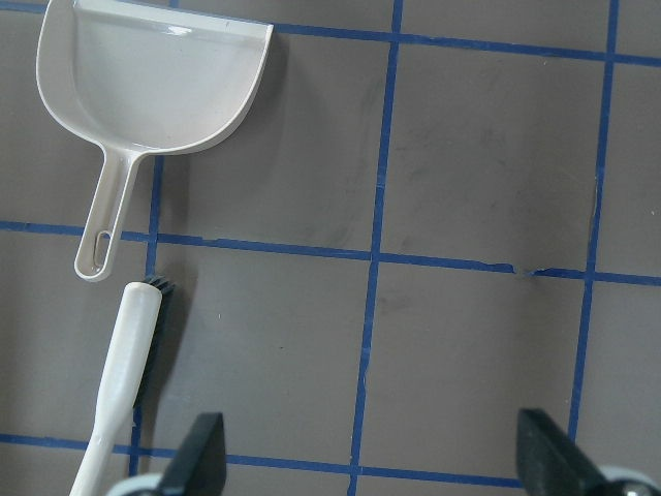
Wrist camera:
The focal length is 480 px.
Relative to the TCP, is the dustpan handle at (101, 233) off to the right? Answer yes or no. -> No.
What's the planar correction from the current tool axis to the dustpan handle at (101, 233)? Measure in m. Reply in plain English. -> The sideways and vertical offset from the gripper's axis to the dustpan handle at (101, 233) is 0.235 m to the left and 0.045 m up.
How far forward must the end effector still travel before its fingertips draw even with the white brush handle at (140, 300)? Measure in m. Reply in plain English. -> The fingertips would draw even with the white brush handle at (140, 300) after a forward move of 0.306 m.
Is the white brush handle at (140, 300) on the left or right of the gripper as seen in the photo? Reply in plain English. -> Aligning the TCP with the white brush handle at (140, 300) requires a shift to the left.
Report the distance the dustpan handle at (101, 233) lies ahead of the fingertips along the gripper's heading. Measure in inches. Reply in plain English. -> Along the gripper's pointing direction, the dustpan handle at (101, 233) lies ahead of the fingertips by 12.1 in.
